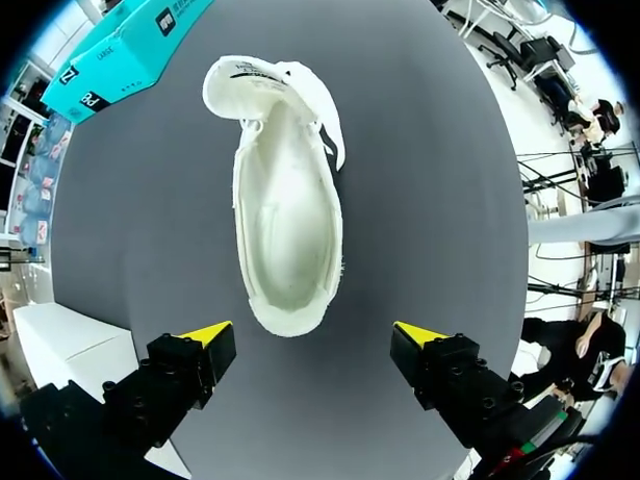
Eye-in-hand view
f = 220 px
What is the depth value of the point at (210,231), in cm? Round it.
23cm
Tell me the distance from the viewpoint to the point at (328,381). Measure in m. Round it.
0.23m
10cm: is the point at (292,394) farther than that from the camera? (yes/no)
yes
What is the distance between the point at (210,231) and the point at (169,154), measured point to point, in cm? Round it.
13cm
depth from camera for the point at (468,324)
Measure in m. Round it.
0.26m
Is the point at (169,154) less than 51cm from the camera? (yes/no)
yes
